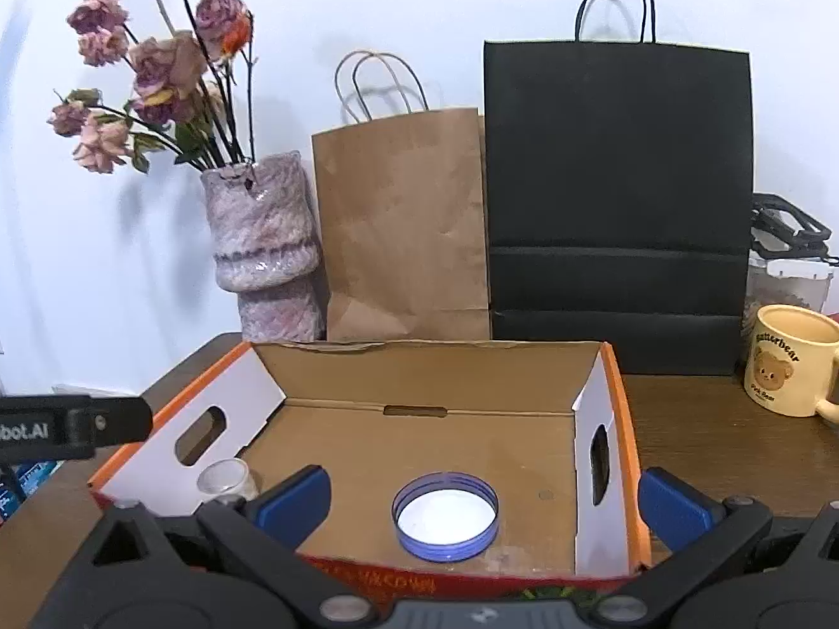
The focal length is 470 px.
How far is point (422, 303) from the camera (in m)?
0.51
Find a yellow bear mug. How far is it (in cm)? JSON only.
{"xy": [796, 364], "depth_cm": 35.0}
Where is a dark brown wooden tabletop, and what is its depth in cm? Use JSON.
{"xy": [771, 459], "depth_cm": 32.3}
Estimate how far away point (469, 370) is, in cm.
39.4
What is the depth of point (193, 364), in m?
0.55
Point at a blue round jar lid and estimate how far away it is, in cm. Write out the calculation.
Position in the image: (447, 516)
Edge pixels: (392, 517), (498, 517)
Size in the image = 498 - 392 = 106 px
Physical size ~ 6.9 cm
Distance = focal length * physical size / size in the image = 470 * 6.9 / 106 = 30.6 cm
